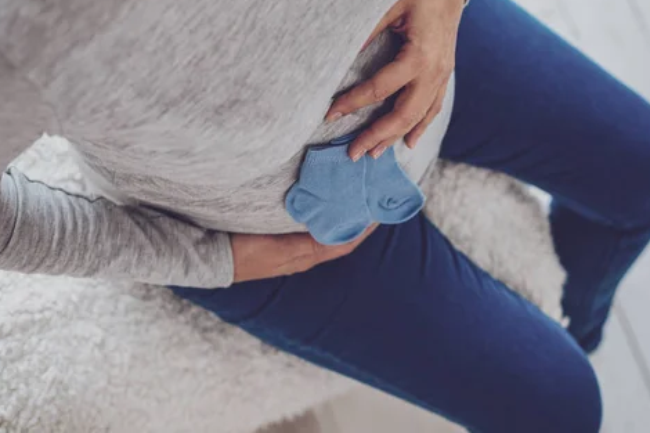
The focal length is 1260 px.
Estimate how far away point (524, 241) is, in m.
1.308
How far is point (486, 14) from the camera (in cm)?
127.9
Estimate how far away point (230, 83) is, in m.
0.935
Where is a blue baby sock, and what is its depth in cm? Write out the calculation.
Location: (331, 195)
Opposite edges: (325, 147), (335, 244)
Apparent size = √((335 − 325)² + (244 − 147)²) = 98 px
Actual size ≈ 8.5 cm
Distance = focal length × actual size / apparent size = 1260 × 8.5 / 98 = 109.3 cm
